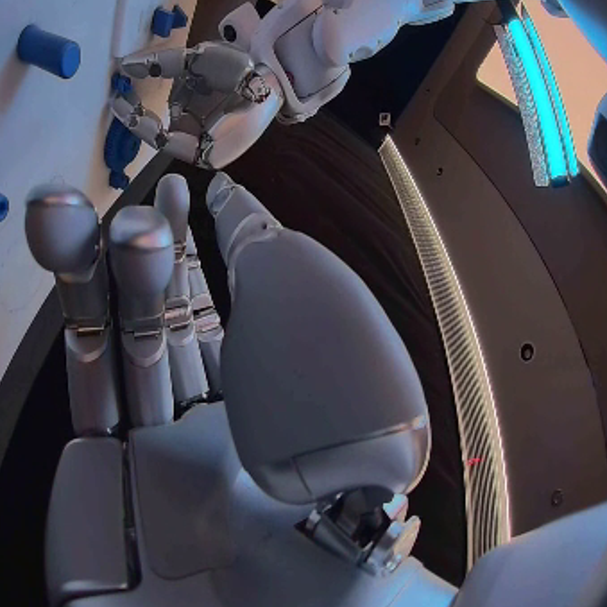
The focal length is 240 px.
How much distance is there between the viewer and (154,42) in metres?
0.152

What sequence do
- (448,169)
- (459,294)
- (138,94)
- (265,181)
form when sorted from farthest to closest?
1. (448,169)
2. (459,294)
3. (265,181)
4. (138,94)

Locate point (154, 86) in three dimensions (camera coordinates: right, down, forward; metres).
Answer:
(-0.178, -0.215, 0.207)

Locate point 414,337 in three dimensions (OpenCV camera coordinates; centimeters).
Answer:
(66.2, 17.4, 138.7)

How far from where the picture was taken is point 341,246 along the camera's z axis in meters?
1.306

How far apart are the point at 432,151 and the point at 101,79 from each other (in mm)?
2990

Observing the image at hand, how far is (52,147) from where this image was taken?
0.313ft

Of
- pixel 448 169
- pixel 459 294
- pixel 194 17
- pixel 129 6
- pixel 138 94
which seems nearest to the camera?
pixel 129 6

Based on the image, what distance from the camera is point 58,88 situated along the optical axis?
7.5 cm

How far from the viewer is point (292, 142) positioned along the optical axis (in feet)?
5.059

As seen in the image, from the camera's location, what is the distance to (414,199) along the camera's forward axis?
7.719 ft

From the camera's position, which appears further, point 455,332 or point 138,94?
point 455,332

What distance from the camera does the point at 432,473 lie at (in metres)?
1.006

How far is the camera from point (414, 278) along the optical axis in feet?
5.765

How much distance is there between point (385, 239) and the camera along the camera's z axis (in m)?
1.730

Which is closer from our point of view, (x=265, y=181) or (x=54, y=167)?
(x=54, y=167)

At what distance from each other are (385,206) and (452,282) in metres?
0.770

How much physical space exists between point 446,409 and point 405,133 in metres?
2.663

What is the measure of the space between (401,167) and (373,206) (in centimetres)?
116.2

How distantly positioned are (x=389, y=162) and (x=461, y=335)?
1994 millimetres

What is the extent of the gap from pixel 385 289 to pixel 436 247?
962 mm

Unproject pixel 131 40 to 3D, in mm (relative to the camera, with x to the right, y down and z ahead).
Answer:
(-142, -183, 117)

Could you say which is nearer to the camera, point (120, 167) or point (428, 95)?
point (120, 167)
